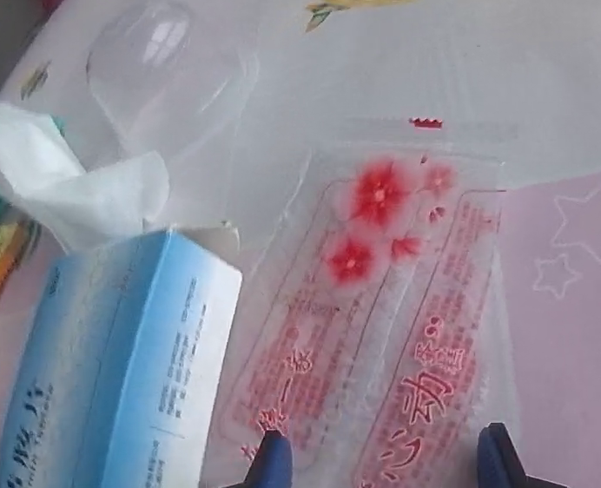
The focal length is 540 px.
Going by depth from the camera, is the spot at (522, 459) the nearer one relative to the spot at (329, 265)? (Y/N)
=> Y.
In three-dimensional space, how far apart are the spot at (71, 85) and the spot at (310, 69)?
=> About 215 mm.
The spot at (365, 81) and the spot at (71, 85): which one is nearer to the camera?
=> The spot at (365, 81).
What's the straight distance from the spot at (365, 81) over to the spot at (329, 265)?
=> About 78 mm.
What's the camera's distance to the spot at (137, 43)?
=> About 212 mm.
Would you say the spot at (310, 69) lies more than 440 mm from where the camera is? (Y/N)
=> N.
